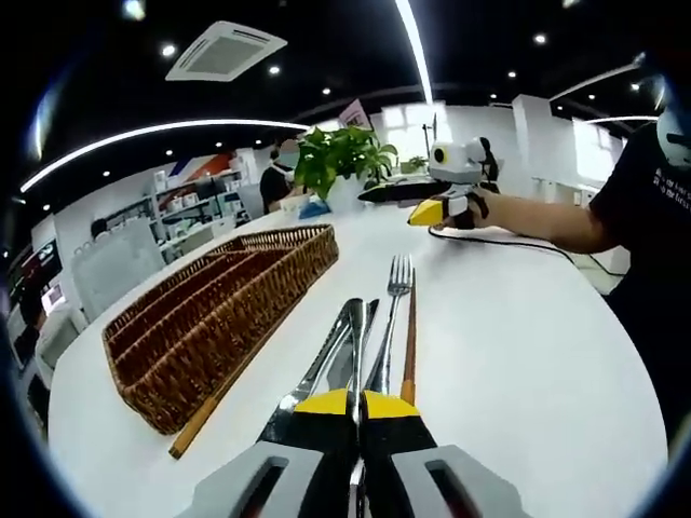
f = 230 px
[request] In terms of depth, which comes first from the camera: the spot at pixel [495, 394] or the spot at pixel [313, 438]?
[reply] The spot at pixel [313, 438]
[request] Estimate the camera's range to the spot at pixel [278, 372].
[reply] Roughly 17.2 centimeters
[request] Which is the more faraway one, the spot at pixel [258, 403] or the spot at pixel [224, 366]?
[reply] The spot at pixel [224, 366]
[request] So how far away from us is the spot at pixel [489, 389] in this picture?
[reply] Roughly 12.8 centimeters
